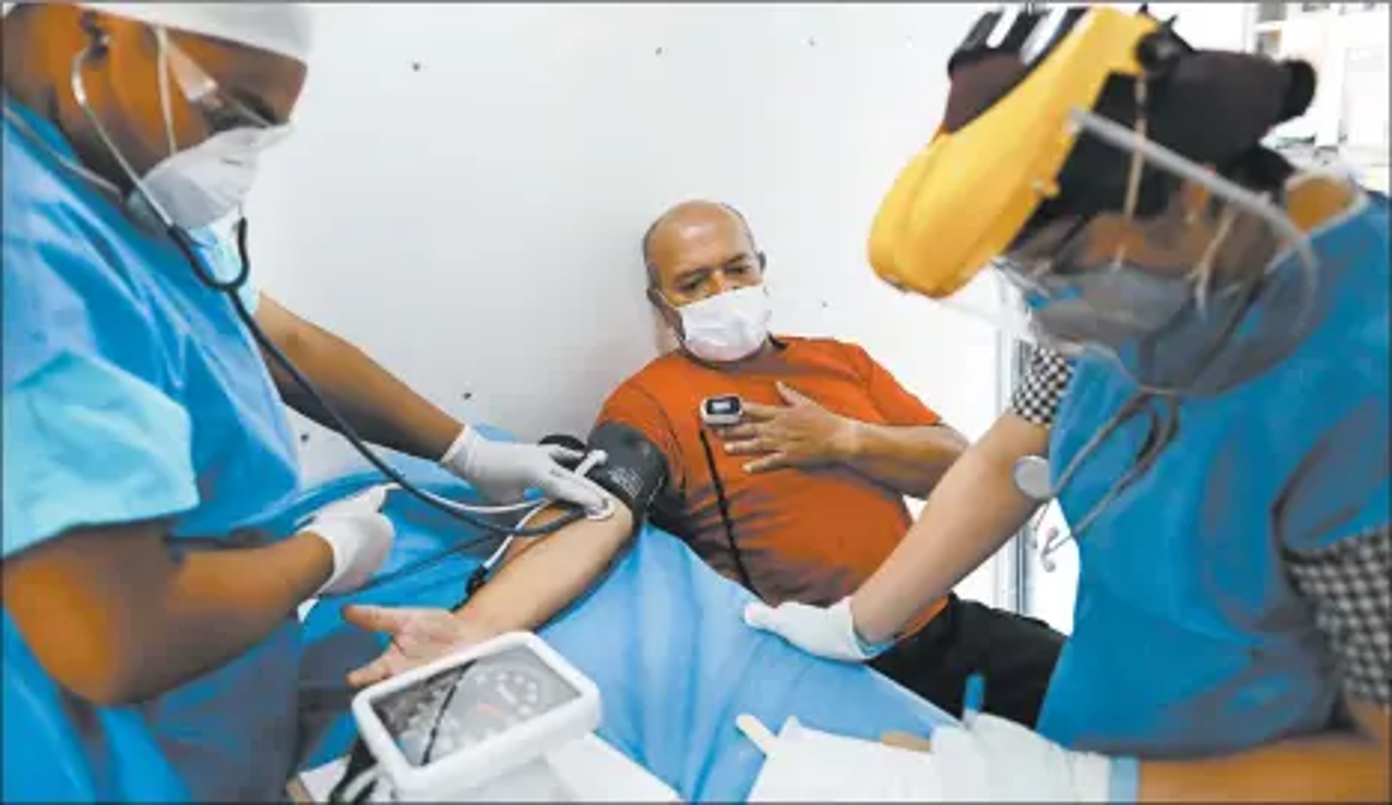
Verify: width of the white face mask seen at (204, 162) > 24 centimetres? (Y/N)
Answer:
N
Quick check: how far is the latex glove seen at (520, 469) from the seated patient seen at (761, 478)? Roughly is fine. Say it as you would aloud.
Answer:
thirty-six centimetres
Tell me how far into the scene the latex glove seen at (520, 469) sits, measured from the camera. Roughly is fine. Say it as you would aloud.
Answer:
one hundred fifty centimetres
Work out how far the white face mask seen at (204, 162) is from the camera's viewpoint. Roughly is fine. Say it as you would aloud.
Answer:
one hundred three centimetres
